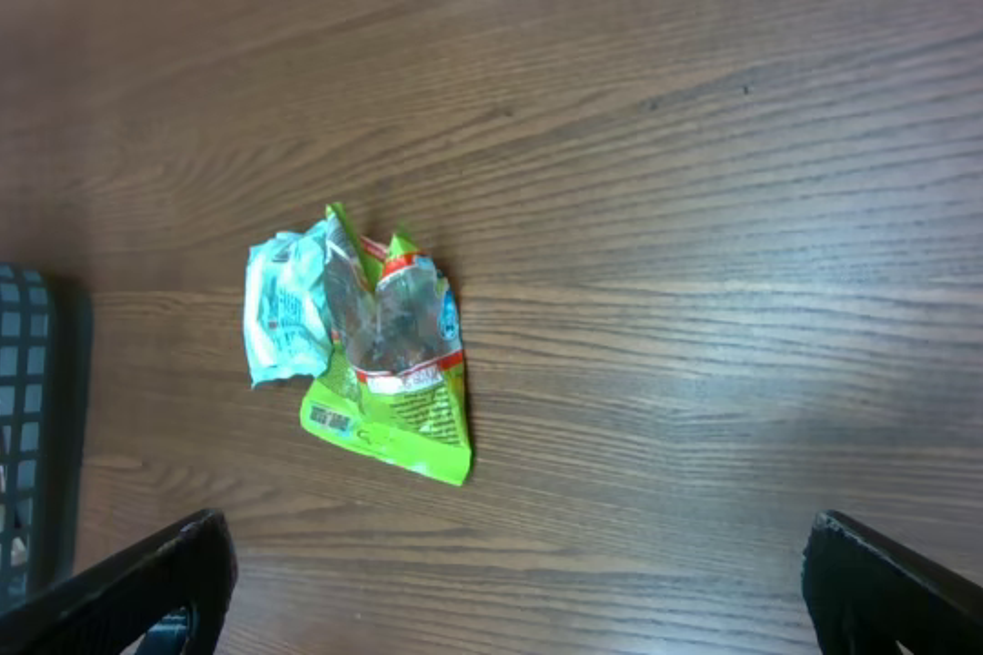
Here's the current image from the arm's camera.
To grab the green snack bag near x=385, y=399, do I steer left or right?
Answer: Left.
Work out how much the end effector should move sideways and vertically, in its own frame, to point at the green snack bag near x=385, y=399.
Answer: Left by 8.5cm, down by 13.0cm.
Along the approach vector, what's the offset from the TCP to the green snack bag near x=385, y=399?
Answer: Roughly 25.3cm.
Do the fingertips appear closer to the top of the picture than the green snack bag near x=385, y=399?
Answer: No.
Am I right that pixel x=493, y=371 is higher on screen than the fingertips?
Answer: Yes.
